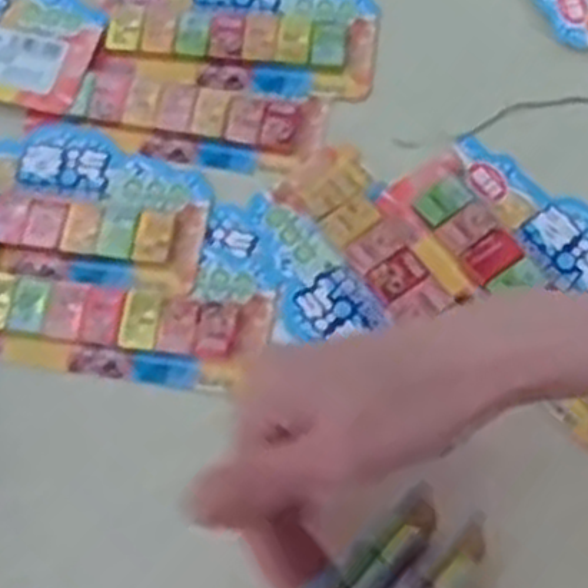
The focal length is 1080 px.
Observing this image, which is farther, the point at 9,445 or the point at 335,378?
the point at 9,445

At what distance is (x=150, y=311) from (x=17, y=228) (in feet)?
0.250

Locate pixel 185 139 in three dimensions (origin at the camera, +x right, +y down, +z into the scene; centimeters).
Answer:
(-5.3, -7.5, 52.0)

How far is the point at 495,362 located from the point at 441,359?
1.8 centimetres

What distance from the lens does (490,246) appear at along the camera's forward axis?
1.614 ft

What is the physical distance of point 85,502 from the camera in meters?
0.489

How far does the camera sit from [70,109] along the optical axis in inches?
20.47

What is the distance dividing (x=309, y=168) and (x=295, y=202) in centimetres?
2.0

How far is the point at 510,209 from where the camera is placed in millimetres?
508

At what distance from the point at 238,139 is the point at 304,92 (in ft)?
0.141

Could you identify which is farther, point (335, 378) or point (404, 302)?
point (404, 302)

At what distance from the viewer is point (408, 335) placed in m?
0.377

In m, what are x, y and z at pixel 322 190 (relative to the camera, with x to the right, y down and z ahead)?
(0.013, -0.048, 0.503)

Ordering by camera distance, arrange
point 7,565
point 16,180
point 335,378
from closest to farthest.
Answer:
point 335,378 → point 7,565 → point 16,180

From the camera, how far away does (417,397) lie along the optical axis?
0.367m

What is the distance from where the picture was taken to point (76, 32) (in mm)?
529

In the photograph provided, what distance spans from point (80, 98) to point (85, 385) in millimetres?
140

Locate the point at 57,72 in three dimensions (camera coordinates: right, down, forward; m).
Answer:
(-0.117, -0.109, 0.523)

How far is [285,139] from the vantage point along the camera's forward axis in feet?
1.707

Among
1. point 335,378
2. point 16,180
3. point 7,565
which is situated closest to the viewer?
point 335,378

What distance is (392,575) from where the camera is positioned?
16.46 inches

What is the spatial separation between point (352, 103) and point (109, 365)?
0.567 ft
